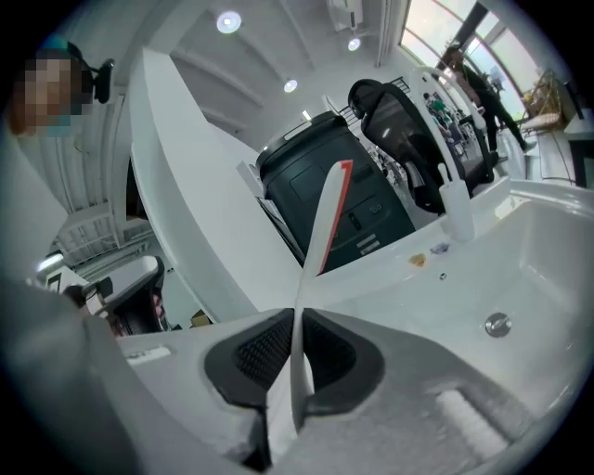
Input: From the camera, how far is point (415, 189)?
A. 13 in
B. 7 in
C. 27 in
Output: C
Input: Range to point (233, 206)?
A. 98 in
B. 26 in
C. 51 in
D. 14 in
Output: D
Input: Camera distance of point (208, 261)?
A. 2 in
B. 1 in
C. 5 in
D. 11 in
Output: D
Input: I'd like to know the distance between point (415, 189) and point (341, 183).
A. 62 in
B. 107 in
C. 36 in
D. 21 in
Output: C
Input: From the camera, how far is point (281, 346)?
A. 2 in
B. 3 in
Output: B
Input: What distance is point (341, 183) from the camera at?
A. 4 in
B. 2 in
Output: A
